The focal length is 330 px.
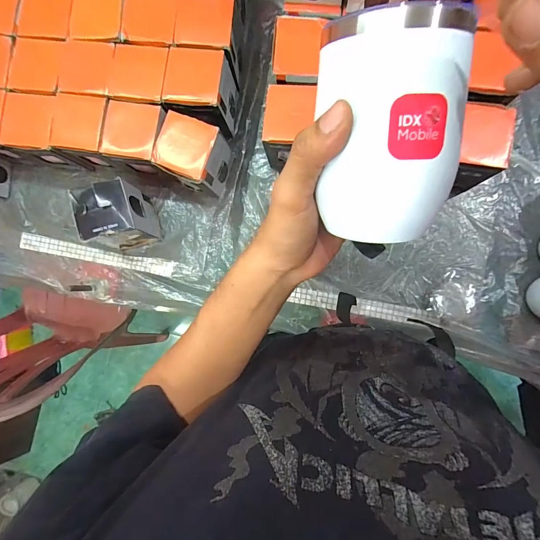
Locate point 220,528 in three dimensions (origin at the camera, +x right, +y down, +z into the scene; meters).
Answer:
(-0.025, 0.128, 0.164)

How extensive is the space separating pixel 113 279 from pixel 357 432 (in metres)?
0.576

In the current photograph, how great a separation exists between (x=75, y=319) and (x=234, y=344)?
1121 mm

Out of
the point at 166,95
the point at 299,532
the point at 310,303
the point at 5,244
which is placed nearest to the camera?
the point at 299,532

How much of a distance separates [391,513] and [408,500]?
1.8 cm

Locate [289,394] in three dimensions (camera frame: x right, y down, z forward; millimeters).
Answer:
(15, 96, 256)

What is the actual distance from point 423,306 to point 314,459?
1.549 feet

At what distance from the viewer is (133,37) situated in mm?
540

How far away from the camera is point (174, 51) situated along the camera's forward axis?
0.535m

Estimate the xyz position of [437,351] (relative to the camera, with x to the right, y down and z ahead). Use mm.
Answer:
(188, 92, 371)

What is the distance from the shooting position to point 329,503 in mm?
174

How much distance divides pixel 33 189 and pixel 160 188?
271 millimetres

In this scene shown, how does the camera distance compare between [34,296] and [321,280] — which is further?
[34,296]

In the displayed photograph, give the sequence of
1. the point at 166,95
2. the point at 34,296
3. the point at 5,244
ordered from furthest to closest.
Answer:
the point at 34,296, the point at 5,244, the point at 166,95

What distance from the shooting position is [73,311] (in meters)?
1.177

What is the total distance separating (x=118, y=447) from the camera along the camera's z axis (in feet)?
0.804

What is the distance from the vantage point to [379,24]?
166mm

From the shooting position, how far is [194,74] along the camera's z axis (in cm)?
52.7

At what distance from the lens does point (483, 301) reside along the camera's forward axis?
0.582m

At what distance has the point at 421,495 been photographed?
195mm

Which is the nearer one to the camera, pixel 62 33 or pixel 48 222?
pixel 62 33

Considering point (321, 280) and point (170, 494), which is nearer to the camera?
point (170, 494)

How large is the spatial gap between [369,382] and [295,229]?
155 millimetres
